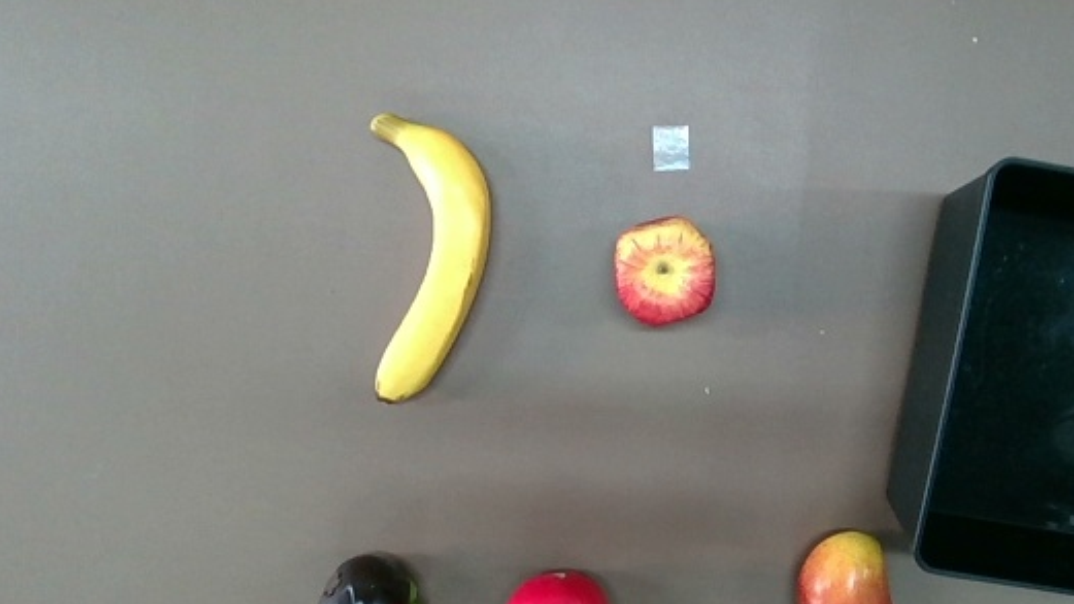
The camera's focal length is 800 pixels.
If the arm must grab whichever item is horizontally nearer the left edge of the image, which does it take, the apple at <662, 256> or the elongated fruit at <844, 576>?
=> the apple
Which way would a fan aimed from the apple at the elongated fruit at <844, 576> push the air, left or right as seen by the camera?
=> right
